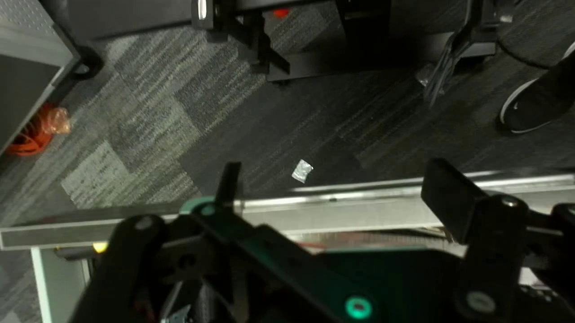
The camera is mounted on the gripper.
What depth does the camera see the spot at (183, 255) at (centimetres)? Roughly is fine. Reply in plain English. The spot at (183, 255) sits 10 centimetres from the camera.
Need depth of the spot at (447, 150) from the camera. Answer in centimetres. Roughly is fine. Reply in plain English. Measured from the camera, the spot at (447, 150) is 100 centimetres away.
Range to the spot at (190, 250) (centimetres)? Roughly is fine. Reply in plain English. The distance from the camera to the spot at (190, 250) is 10 centimetres.
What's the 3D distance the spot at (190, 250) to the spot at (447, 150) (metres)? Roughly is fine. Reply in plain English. The spot at (190, 250) and the spot at (447, 150) are 1.04 metres apart.
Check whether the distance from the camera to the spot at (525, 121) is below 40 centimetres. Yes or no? no
